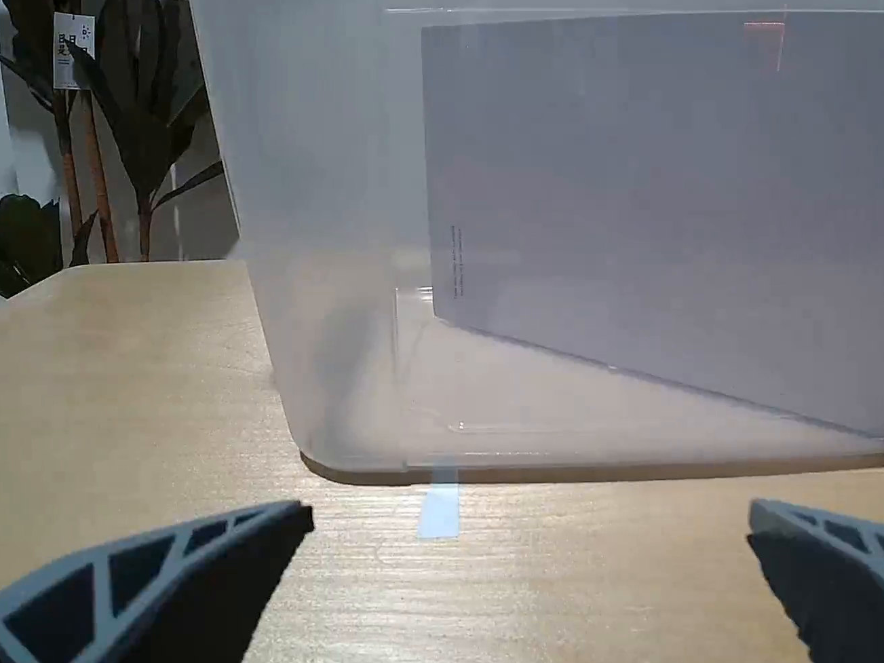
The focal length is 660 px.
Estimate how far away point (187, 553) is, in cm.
8.6
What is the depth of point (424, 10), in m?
0.18
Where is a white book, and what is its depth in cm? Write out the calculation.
Position in the image: (705, 201)
Edges: (687, 385), (701, 13)
Size in pixels = √((701 - 687)² + (385 - 13)²) = 372 px
Real size ≈ 12.5 cm
Distance from the camera = focal length × real size / size in pixels = 660 × 12.5 / 372 = 22.2 cm
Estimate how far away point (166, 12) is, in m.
1.08
